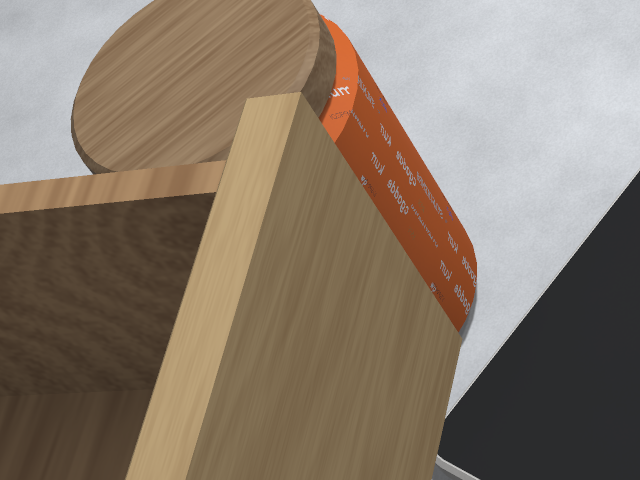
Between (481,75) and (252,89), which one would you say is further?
(481,75)

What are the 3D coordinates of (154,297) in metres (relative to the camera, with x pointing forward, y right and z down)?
(0.426, -0.036, 0.012)

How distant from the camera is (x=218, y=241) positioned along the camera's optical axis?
356 mm

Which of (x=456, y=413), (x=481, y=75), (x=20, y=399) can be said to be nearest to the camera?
(x=20, y=399)

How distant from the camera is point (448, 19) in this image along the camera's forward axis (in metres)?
0.68

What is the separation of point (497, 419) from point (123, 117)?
0.14 meters

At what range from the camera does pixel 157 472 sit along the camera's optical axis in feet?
1.08

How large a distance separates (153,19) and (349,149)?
0.07 m

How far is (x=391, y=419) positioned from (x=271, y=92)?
0.14 meters

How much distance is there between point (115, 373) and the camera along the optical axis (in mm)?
457

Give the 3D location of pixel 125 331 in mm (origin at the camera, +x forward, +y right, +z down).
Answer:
(441, -43, 20)

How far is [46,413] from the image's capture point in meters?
0.47

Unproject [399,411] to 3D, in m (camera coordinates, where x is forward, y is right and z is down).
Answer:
(0.400, 0.016, 0.035)

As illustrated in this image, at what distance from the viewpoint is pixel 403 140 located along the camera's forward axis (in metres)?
0.56

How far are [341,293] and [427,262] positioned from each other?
0.19 meters

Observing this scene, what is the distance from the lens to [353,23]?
27.59 inches

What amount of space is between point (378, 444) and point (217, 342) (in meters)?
0.06

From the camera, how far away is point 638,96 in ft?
2.04

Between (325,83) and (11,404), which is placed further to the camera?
(325,83)

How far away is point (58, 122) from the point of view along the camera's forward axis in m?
0.74

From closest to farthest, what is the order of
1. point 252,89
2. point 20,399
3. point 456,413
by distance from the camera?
1. point 20,399
2. point 252,89
3. point 456,413

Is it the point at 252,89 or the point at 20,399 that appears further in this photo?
the point at 252,89
